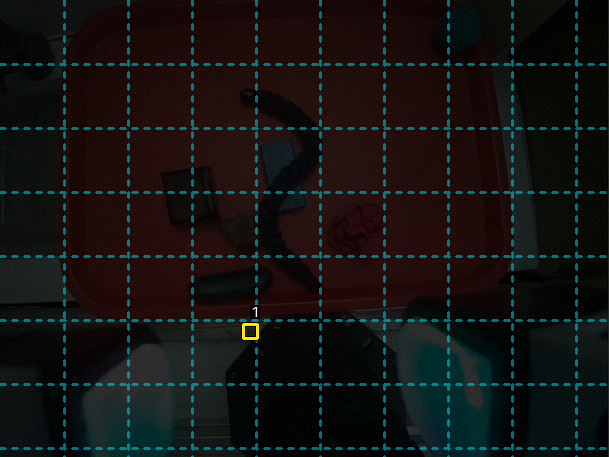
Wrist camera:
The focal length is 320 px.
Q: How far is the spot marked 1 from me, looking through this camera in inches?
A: 11.5
